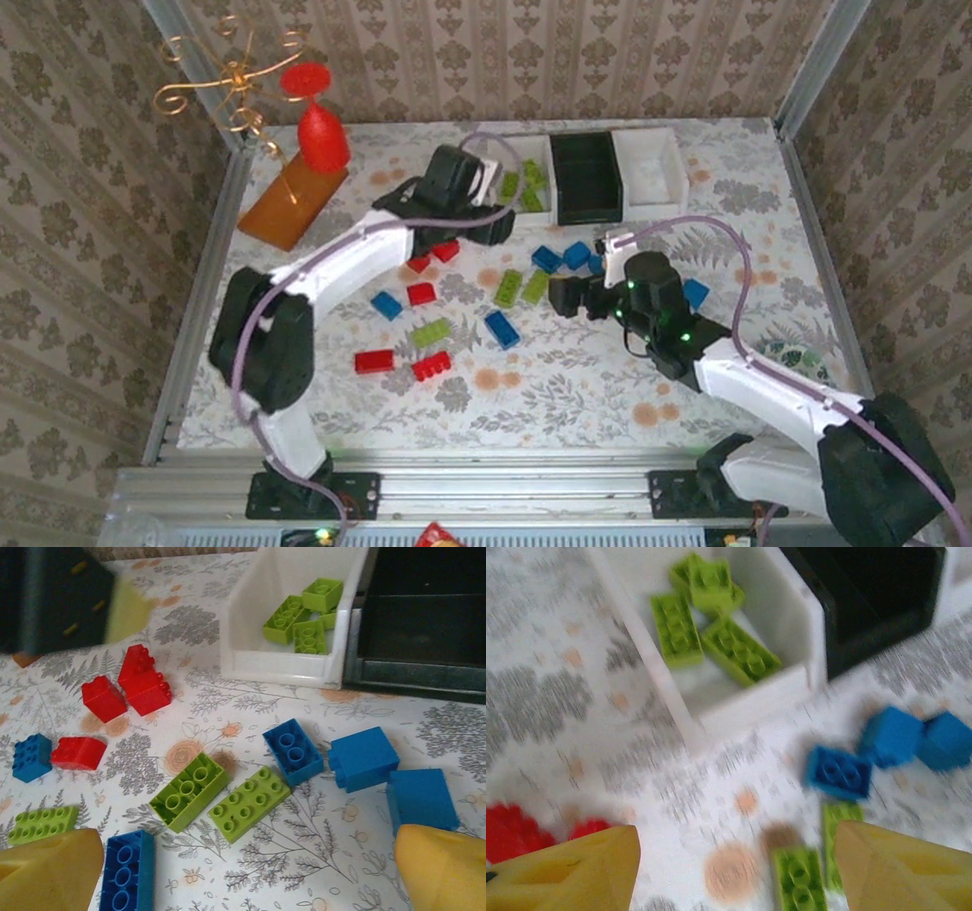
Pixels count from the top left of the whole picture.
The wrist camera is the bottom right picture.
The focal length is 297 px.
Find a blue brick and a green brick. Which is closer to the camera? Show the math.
Blue brick: pixel (837, 773), depth ≈ 22.7 cm
Green brick: pixel (799, 881), depth ≈ 20.2 cm
Depths: 20.2 < 22.7
Closer: green brick
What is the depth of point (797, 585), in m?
0.201
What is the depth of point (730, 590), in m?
0.242
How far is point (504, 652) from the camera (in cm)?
24.9
